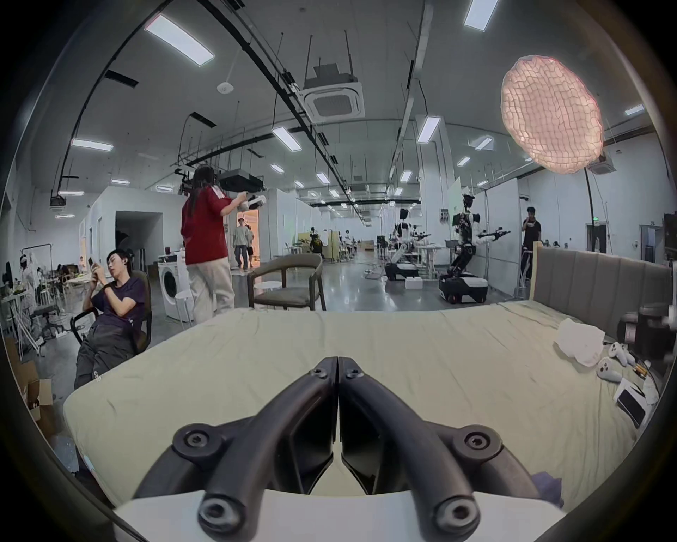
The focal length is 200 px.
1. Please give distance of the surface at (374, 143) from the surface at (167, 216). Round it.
7.8 m
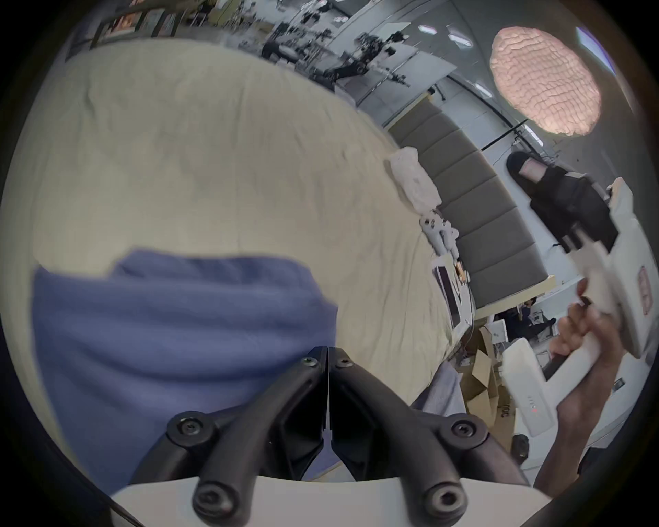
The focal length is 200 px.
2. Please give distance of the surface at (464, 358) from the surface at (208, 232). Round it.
2.2 m
